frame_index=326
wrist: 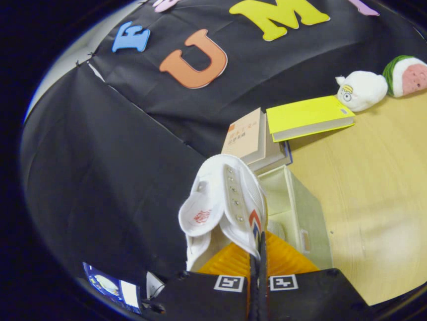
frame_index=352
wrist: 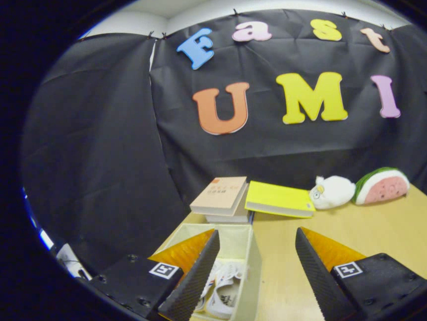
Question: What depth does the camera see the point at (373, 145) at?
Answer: about 519 millimeters

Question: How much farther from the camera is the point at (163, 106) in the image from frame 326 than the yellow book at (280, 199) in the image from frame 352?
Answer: 290 millimeters

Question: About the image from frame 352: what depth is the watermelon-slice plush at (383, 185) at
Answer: about 328 millimeters

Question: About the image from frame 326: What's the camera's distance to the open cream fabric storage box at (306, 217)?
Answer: about 205 millimeters

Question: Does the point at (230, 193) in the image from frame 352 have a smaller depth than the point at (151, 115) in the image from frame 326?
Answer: yep

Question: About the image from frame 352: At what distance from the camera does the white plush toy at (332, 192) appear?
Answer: about 464 millimeters

